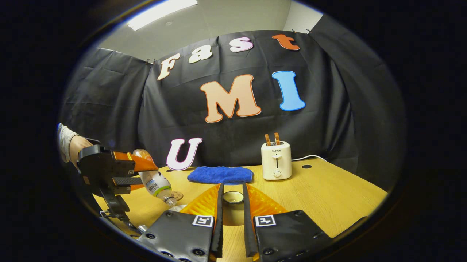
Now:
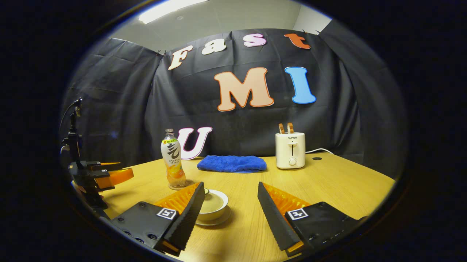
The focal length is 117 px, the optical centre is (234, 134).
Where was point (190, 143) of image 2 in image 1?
[182, 153]
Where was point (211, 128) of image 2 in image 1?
[201, 139]
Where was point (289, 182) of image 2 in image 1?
[272, 195]
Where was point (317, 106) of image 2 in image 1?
[307, 111]
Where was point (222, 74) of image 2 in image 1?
[208, 84]
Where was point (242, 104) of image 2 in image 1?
[229, 115]
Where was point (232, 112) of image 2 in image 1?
[220, 123]
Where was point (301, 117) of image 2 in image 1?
[290, 124]
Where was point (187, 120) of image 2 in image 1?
[178, 131]
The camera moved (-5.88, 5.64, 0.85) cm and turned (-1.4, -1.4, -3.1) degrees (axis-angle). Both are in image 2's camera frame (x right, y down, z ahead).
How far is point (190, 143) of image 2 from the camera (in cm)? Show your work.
Match in image 1: (182, 153)
Lens distortion: too large to triangulate
Depth ≈ 88.0 cm
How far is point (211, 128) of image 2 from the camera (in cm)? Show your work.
Match in image 1: (201, 139)
Lens distortion: small
With the camera's turn undone = (201, 139) rotated by (1.4, 1.4, 3.1) degrees = (204, 134)
Parallax in x = 204 - 211 = -7 px, too small to triangulate
Depth ≈ 84.5 cm
